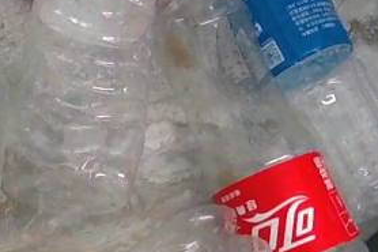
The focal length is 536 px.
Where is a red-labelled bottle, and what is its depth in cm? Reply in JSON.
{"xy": [306, 241], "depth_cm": 24.6}
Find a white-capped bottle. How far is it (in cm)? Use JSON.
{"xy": [95, 25], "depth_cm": 25.1}
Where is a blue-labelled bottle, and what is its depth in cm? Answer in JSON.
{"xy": [292, 30], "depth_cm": 30.2}
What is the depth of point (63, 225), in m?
0.27
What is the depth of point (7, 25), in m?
0.30
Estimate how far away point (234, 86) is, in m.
0.34
